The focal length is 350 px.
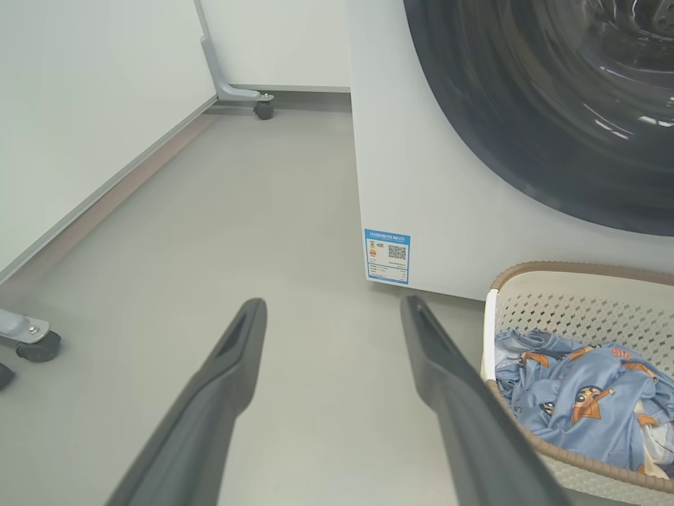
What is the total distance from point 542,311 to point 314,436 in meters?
0.30

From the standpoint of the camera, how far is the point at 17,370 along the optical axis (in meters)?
0.49

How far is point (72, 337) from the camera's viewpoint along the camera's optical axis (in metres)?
0.52

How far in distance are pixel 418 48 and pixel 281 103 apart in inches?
29.06

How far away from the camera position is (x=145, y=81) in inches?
28.74

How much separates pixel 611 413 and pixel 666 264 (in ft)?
0.50

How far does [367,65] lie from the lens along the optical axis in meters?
0.30

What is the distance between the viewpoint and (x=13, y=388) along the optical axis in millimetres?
470

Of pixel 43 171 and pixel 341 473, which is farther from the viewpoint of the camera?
pixel 43 171

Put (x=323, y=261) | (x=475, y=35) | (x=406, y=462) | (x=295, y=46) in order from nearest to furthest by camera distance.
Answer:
(x=475, y=35) → (x=406, y=462) → (x=323, y=261) → (x=295, y=46)

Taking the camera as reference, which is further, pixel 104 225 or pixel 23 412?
pixel 104 225

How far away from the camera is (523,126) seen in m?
0.27

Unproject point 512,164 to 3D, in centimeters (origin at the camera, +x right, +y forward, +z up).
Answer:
(14.5, 28.8, 7.4)

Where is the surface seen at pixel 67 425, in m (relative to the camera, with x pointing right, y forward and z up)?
(-0.348, 0.430, -0.224)

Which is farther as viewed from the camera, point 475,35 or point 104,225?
point 104,225

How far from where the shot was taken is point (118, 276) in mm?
589

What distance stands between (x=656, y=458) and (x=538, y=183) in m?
0.26

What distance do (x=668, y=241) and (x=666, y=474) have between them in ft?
0.67

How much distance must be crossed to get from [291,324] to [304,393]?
98mm

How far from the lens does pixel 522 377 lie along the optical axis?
1.306 ft

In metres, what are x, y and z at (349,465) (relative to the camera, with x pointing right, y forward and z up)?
(0.014, 0.394, -0.239)

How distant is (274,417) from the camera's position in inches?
16.77

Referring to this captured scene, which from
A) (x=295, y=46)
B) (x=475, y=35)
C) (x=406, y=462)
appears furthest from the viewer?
(x=295, y=46)
